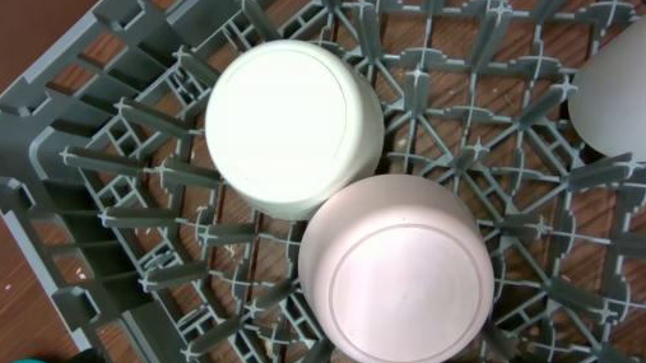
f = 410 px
(1) More than 7 inches wide: is that true of the cup at x=395, y=271? Reply YES or NO.
Solution: NO
(2) Where along the depth axis is the cup at x=395, y=271, counting from the camera (inches)? A rough figure will do. Number only.
Solution: 9
(3) Can you tell how far the grey dish rack is from the camera (inches)? A rough figure will do. Number only.
Solution: 12
